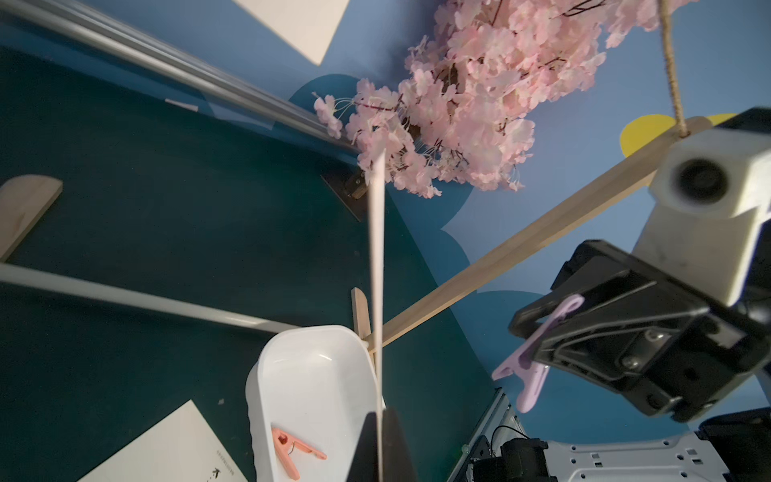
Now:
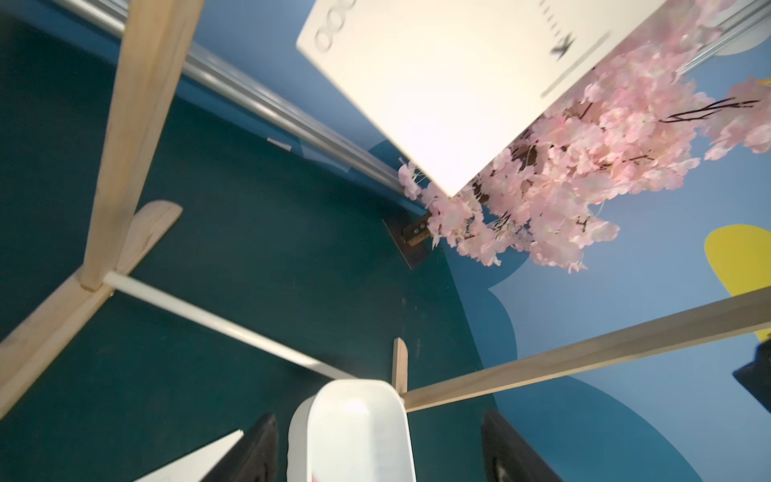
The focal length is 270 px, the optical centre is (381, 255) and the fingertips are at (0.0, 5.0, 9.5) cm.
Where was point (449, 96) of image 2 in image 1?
out of view
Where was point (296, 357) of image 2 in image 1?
[239, 320]
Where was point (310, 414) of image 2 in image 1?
[259, 369]
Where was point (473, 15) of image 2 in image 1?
out of view
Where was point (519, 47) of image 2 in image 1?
out of view
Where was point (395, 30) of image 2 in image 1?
out of view
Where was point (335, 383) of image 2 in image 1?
[282, 335]
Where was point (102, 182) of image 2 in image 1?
out of view
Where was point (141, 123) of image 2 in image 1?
out of view
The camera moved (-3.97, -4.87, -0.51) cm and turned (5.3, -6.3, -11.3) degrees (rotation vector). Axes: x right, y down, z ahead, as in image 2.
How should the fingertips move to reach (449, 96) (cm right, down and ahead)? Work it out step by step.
In image 1: out of view, so can't triangulate
Depth ≈ 12.0 cm
Right of the camera ≈ 3.0 cm
Down from the camera ≈ -6.7 cm
From the fingertips = (right, down, depth) - fingertips = (3.0, -6.7, 12.0) - (0.0, 5.0, 9.5) = (3.0, -11.7, 2.5) cm
If I closed now, would that point be between the fingertips? no
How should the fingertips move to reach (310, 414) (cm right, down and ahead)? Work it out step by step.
In image 1: (259, 369)
Lens distortion: small
With the camera's turn undone = (259, 369) rotated by (-5.3, 6.3, 11.3) degrees = (267, 370)
Shift in y = 370 - 414 = -44 px
Pixels from centre = 370 - 255 = 115 px
Depth = (focal length × move down - pixels from centre × move ahead) / shift = (270 × (-4.87) - 115 × (-0.51)) / (-44) = (-1314.9 - (-58.65)) / (-44) = -1256.25 / (-44) = 28.6 cm
Right of the camera ≈ -7.5 cm
Down from the camera ≈ 15.6 cm
From the fingertips = (right, down, depth) - fingertips = (-7.5, 15.6, 28.6) - (0.0, 5.0, 9.5) = (-7.5, 10.6, 19.1) cm
If I closed now, would that point be between the fingertips? no
